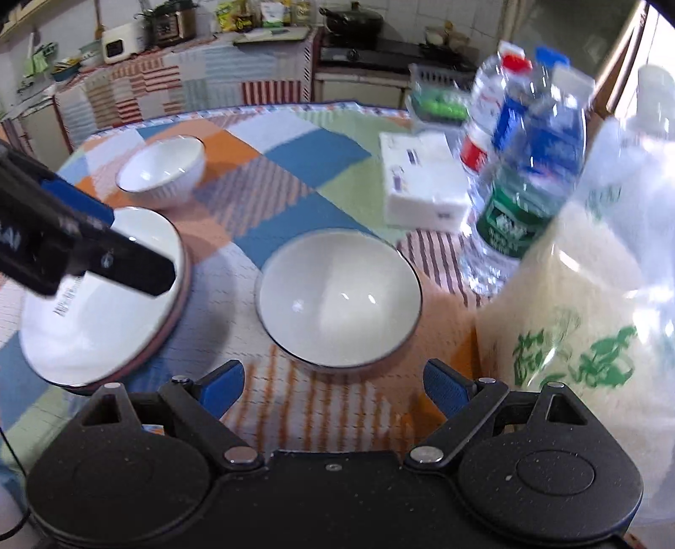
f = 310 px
- How far back from the lens is the spot at pixel column 504, row 207? No need to be exact. Reply in plain English.
- The camera sees the spot at pixel column 504, row 207 at a depth of 8 inches.
- From this vantage point, how far off is the spot at pixel column 151, row 101? No need to be exact. Reply in plain English.
- Along the camera's viewing axis, the spot at pixel column 151, row 101 is 40 inches out.
- Report the depth value at the spot at pixel column 195, row 299. No need to be exact. Reply in plain English.
- From the viewpoint of this photo, the spot at pixel column 195, row 299 is 11 inches away.
- I'm wondering how far the spot at pixel column 357, row 432 is from the spot at pixel column 274, row 153. No need to be exact. Reply in plain English.
- The Euclidean distance from the spot at pixel column 274, row 153 to the spot at pixel column 357, row 432 measures 15 inches.
- Find the depth of the spot at pixel column 274, row 153. No need to be exact. Reply in plain English.
- The z-distance from the camera to the spot at pixel column 274, row 153 is 16 inches.
- Tell me: the spot at pixel column 357, row 432 or the spot at pixel column 451, row 278, which is nearer the camera? Reply in plain English.
- Weighing the spot at pixel column 357, row 432 against the spot at pixel column 451, row 278 for camera distance, the nearer is the spot at pixel column 357, row 432.
- Find the distance between the spot at pixel column 215, row 244 and the camera. No need to be exact. Reply in plain English.
- The spot at pixel column 215, row 244 lies at roughly 13 inches from the camera.
